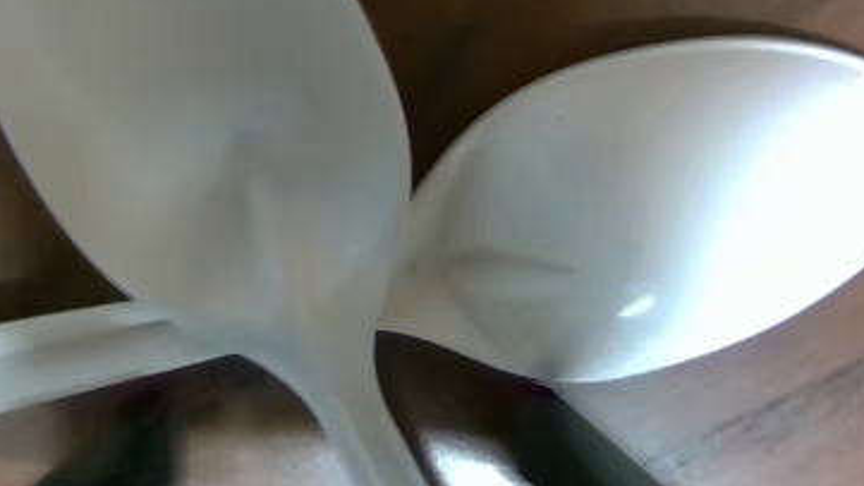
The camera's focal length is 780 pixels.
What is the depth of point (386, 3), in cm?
8.1
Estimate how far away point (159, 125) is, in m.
0.077
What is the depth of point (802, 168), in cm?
8.1
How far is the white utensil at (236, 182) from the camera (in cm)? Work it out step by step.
Actual size ≈ 3.5 cm
Edges: (98, 262), (395, 92)
Apparent size = √((395 − 98)² + (262 − 92)²) = 342 px
Distance from the camera = focal length × actual size ÷ apparent size = 780 × 3.5 ÷ 342 = 8.0 cm
